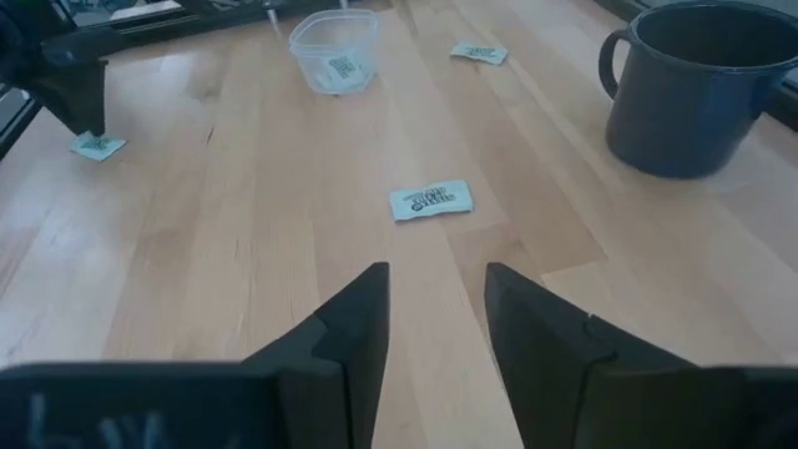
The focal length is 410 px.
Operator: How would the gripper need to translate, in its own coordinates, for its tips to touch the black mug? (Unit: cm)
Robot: 22.8 cm right, 7.0 cm up, 23.5 cm forward
